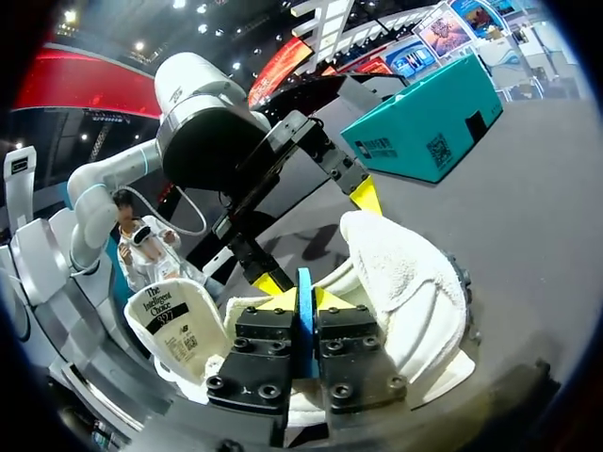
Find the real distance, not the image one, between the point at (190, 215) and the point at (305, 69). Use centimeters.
The distance is about 539.4 centimeters.
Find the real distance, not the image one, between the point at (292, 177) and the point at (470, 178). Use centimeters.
The distance is about 242.5 centimeters.
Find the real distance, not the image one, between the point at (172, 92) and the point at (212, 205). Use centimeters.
The distance is about 258.8 centimeters.
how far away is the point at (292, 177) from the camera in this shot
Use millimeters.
About 2554 millimeters.
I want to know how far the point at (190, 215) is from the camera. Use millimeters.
I'd say 2461 millimeters.
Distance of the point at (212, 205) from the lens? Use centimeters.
The camera is 249.5 centimeters from the point at (212, 205).
